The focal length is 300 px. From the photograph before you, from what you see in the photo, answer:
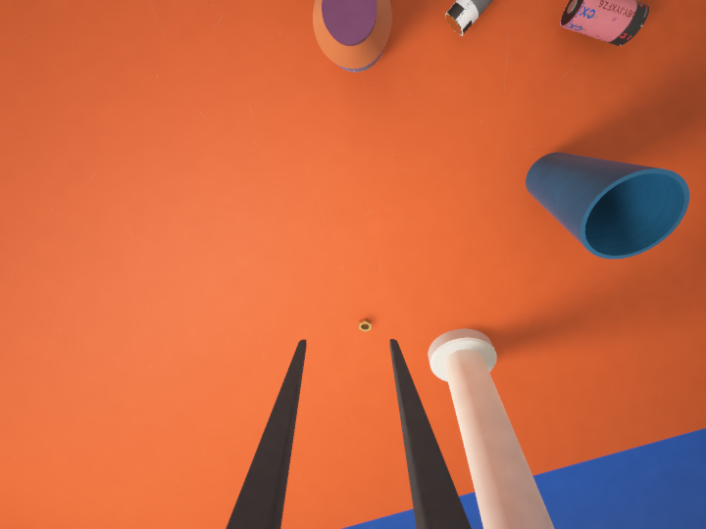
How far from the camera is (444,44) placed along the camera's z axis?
0.257 m

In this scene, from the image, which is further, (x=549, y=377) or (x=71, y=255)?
(x=549, y=377)

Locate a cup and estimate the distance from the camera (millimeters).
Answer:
[618,212], 251 millimeters

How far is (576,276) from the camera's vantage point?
364 mm

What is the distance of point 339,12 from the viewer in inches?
6.46

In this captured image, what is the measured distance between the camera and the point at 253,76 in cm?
27.5

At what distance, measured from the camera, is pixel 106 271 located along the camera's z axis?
1.287ft

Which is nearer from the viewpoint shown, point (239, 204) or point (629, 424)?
point (239, 204)

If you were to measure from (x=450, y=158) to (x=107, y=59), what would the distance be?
0.329 metres

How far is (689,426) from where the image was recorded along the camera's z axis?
19.53 inches

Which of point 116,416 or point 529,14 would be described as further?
point 116,416

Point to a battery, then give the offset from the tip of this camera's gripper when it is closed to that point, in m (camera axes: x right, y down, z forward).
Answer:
(605,19), offset (0.189, -0.219, 0.079)

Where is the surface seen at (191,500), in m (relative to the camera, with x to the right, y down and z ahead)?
(-0.380, 0.555, 0.715)

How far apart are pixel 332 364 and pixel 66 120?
42.1 centimetres

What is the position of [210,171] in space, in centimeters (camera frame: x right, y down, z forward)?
(-15.1, -9.8, 32.0)

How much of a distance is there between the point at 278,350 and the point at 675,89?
1.692 ft

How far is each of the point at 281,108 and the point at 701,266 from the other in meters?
0.497

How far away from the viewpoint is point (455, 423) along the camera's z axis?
520 mm

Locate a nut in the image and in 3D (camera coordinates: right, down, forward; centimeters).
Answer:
[365, 327], at (1.7, 8.6, 41.4)

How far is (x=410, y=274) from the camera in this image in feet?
1.225

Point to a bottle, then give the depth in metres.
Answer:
(352,30), 0.168 metres
